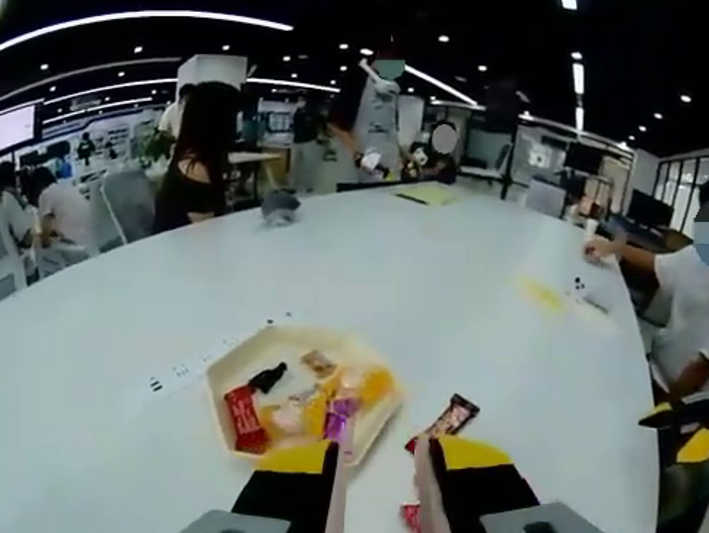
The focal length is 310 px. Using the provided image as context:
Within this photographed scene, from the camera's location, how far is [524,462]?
242 millimetres

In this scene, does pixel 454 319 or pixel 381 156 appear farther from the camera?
pixel 381 156

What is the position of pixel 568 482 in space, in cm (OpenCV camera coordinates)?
(22.4, 22.4, 20.7)

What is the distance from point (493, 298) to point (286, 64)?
6.001 m

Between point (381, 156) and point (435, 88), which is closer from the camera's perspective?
point (381, 156)

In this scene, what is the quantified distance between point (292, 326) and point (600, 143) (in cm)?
658.2

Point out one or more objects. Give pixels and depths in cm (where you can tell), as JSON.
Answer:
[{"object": "white shirt", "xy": [695, 303]}, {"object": "round white table", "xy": [382, 275], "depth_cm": 62.1}, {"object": "red wrapper", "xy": [410, 517], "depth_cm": 19.2}, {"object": "cream tray", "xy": [226, 376], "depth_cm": 32.1}, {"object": "brown snack bar", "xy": [450, 415], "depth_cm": 29.3}]

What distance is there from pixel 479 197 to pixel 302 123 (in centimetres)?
346.1

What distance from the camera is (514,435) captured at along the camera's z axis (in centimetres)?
27.6

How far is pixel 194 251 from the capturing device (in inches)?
26.32

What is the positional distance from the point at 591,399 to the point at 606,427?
0.179 ft

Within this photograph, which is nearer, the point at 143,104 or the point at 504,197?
the point at 504,197

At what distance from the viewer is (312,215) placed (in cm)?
96.8

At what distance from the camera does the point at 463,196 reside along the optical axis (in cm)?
159.5

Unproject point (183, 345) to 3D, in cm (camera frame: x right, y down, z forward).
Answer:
(-24.5, 10.5, 38.0)

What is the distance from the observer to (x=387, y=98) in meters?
1.386

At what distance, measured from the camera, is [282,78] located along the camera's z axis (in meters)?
4.949

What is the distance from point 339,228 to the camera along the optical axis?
0.868 meters
